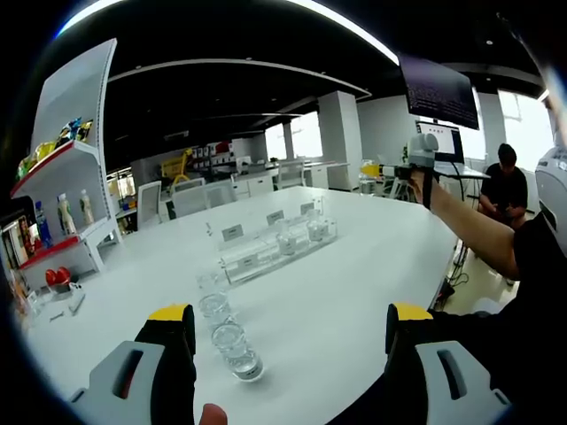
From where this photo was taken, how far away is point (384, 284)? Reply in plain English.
32.4 cm, roughly.
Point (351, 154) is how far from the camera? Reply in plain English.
Depth: 430.1 cm.
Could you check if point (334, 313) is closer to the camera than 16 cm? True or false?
False
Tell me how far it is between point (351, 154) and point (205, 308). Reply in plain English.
Roughly 470.7 cm in a straight line.
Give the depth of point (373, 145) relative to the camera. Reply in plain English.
Somewhere near 473.6 cm.
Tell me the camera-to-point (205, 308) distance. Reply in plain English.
20.6 cm.
